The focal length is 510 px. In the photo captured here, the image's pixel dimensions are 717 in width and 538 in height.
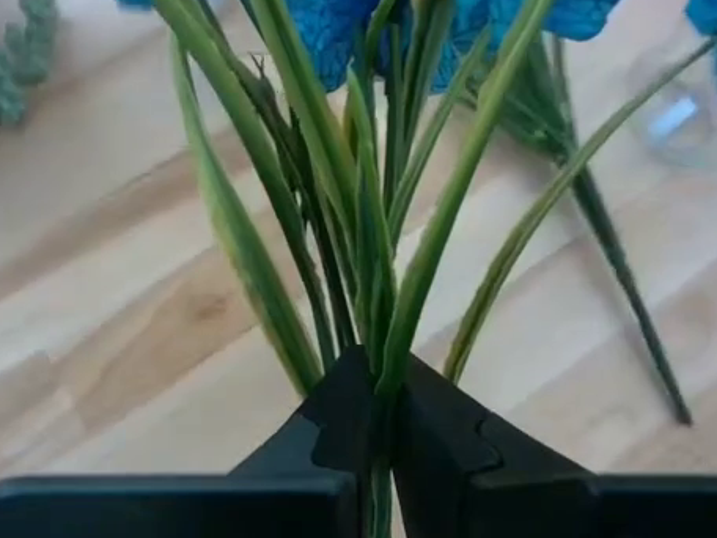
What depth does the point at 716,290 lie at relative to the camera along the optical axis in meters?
0.300

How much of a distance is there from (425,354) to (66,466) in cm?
17.8

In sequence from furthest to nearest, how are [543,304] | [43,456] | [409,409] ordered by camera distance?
[543,304]
[43,456]
[409,409]

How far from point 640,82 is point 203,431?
0.308 m

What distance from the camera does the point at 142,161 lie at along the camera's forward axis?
0.798 ft

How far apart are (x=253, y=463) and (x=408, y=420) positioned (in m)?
0.029

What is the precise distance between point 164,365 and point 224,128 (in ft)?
0.394

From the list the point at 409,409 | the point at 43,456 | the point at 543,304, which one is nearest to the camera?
the point at 409,409

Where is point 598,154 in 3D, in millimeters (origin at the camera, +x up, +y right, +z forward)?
(64, 134, 294)

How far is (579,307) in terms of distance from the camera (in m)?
0.282

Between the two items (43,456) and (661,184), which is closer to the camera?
(43,456)

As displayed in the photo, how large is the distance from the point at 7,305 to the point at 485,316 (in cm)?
23.2

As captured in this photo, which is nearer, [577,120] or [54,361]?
[54,361]

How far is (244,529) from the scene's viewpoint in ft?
0.114

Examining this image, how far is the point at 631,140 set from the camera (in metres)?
0.299

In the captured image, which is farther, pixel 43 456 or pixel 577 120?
pixel 577 120

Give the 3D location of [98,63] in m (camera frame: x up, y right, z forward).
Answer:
(0.101, -0.128, 0.243)

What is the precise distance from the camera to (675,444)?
28.5 centimetres

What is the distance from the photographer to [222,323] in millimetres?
243

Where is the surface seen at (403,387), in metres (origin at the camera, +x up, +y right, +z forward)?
(-0.020, 0.007, 0.085)

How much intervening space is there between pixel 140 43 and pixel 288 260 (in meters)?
0.131

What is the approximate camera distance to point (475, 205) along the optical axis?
0.901ft

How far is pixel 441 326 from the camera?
265 mm
